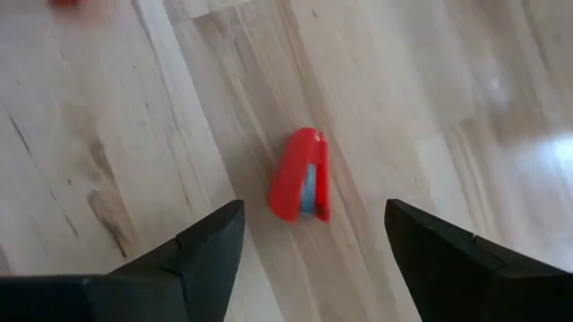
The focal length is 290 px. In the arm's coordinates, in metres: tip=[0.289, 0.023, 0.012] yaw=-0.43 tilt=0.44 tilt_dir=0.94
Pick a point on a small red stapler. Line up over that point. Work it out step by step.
Small red stapler: at (301, 186)
Spot straight below the gripper: (314, 208)
Gap right in the image: about -0.006 m
Gap up in the image: about 0.009 m
Image right, in the arm's axes = (cos(yaw), sin(yaw)) = (cos(-0.43), sin(-0.43)) = (0.909, -0.417)
Image up, in the arm's axes = (-sin(yaw), cos(yaw)) = (0.417, 0.909)
Move = gap right * image right + gap up * image up = -0.006 * (0.909, -0.417) + 0.009 * (0.417, 0.909) = (-0.002, 0.011) m
New position = tip + move = (0.289, 0.023) + (-0.002, 0.011) = (0.287, 0.034) m
Distance to move = sqrt((-0.002)^2 + 0.011^2) = 0.011 m
Already lined up (within 0.02 m)? 0.011 < 0.02, so yes
